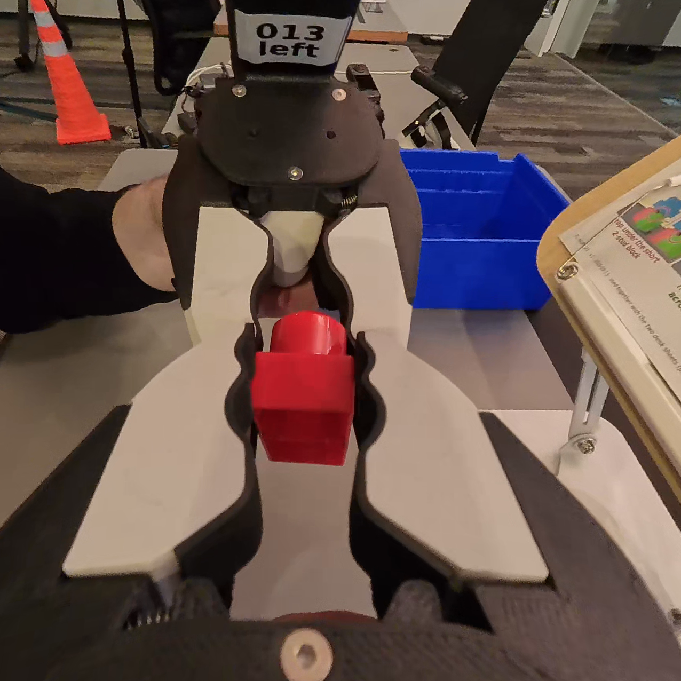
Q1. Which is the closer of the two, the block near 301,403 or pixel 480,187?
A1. The block near 301,403 sits closer.

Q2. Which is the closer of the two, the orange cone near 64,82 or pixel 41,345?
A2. Pixel 41,345 sits closer.

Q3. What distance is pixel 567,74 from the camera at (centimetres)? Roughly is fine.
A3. It's 424 centimetres away.

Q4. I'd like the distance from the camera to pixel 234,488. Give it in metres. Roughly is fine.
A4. It's roughly 0.07 metres from the lens.

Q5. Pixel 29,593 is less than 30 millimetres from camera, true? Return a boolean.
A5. False

